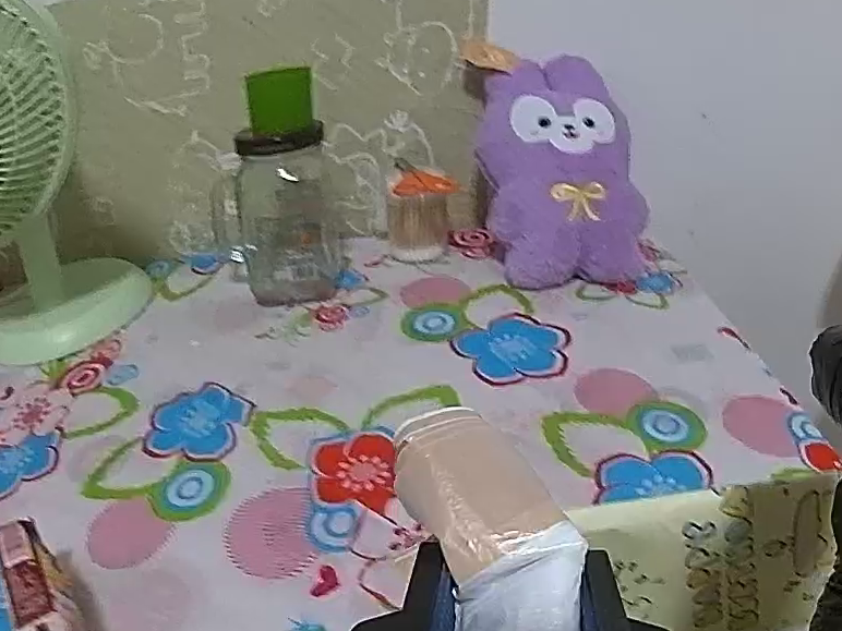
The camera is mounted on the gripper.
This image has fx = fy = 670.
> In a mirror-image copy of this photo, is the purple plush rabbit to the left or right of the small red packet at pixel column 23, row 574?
left
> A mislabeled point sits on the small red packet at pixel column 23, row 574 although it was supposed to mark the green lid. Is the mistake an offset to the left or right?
left
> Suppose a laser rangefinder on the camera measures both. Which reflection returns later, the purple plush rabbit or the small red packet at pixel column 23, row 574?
the purple plush rabbit
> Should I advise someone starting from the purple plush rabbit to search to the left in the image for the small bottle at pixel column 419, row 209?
yes
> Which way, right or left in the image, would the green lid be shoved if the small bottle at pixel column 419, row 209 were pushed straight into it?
left
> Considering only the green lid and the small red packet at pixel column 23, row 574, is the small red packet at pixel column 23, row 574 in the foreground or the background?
the foreground
